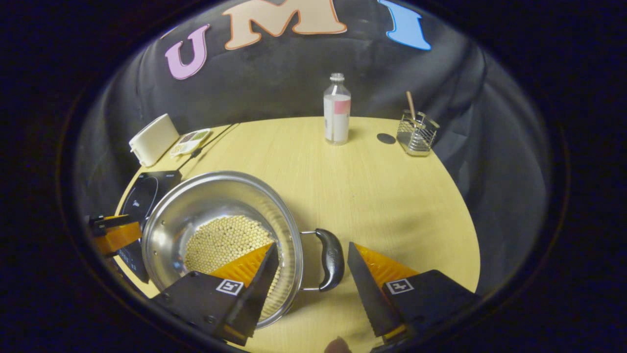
Straight-line distance, the surface at (410, 176) to the surface at (295, 231): 0.28 meters.
Depth-wise, of the surface at (377, 231) and the surface at (295, 231), the nearer is the surface at (295, 231).
The depth of the surface at (322, 278) is 0.18 meters.
Between the surface at (410, 176) and the surface at (357, 234), the more distant from the lens is the surface at (410, 176).
Seen from the camera, the surface at (340, 168) lies at a depth of 0.32 meters.
From the viewpoint of this photo, the surface at (330, 173) is 0.31 meters away.
The surface at (377, 231) lies at a distance from the surface at (340, 168) of about 0.16 meters.
